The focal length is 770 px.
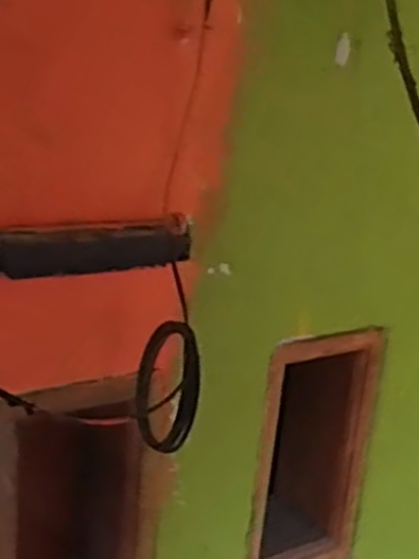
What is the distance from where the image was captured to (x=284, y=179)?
609 millimetres

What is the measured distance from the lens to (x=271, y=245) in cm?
62.6

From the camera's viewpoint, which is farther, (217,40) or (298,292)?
(298,292)

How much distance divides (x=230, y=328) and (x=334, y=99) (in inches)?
7.96

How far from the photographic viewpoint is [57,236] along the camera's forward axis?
0.50m

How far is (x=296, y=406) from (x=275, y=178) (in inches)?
13.45

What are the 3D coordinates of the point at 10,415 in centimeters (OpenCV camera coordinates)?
(-14.3, 9.7, 55.2)

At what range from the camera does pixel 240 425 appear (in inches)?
26.82

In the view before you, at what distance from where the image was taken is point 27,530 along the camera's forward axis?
0.80 metres

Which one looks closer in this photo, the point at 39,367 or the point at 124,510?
the point at 39,367

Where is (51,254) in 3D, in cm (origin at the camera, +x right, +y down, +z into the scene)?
(-10.4, -1.7, 50.5)

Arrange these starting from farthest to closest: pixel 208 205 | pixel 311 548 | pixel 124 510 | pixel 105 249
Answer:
pixel 311 548, pixel 124 510, pixel 208 205, pixel 105 249

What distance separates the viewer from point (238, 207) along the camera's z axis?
0.60m

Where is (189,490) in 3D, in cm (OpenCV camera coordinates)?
(-1.8, 18.5, 67.9)

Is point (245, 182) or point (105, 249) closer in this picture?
point (105, 249)

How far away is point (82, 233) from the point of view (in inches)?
20.25

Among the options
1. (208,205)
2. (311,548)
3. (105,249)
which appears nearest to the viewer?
(105,249)

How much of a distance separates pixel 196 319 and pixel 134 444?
11.3cm

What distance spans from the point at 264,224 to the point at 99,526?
0.995ft

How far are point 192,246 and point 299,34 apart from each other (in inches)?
7.17

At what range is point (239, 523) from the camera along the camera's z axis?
71.4cm

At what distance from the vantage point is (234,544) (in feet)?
2.35

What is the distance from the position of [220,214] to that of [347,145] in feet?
0.41
